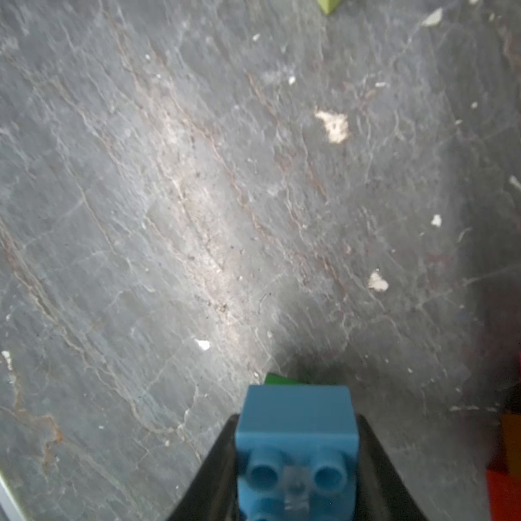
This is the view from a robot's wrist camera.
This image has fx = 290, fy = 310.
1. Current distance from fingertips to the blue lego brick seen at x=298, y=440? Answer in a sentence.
The distance separating the blue lego brick seen at x=298, y=440 from the fingertips is 2.2 centimeters.
